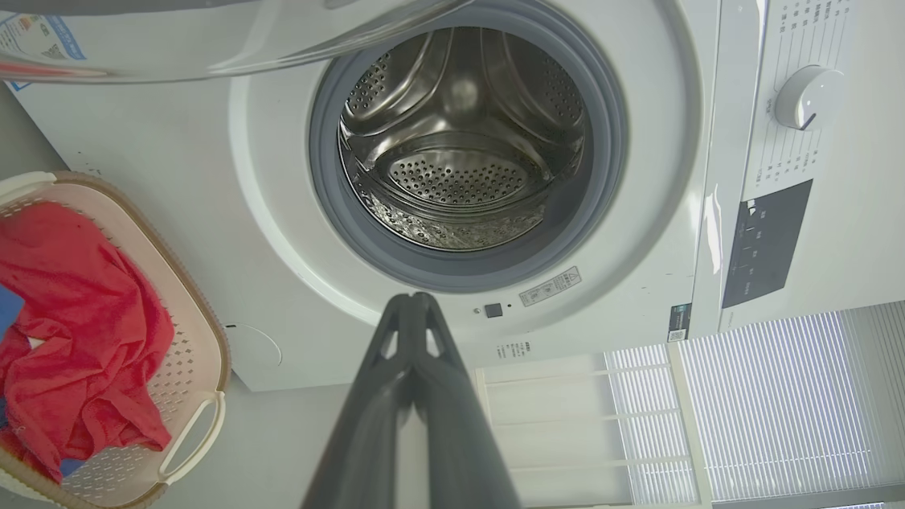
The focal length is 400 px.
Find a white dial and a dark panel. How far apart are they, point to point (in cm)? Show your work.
White dial: at (806, 96), depth ≈ 34.8 cm
Dark panel: at (762, 242), depth ≈ 45.5 cm
Offset across the image ≈ 13.4 cm
Depth offset = 45.5 − 34.8 = 10.7 cm
Straight-line distance = √(offset across the image² + depth offset²) = √(13.4² + 10.7²) = 17.1 cm
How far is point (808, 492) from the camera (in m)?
1.298
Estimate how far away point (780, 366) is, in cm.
140.4
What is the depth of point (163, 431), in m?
0.432
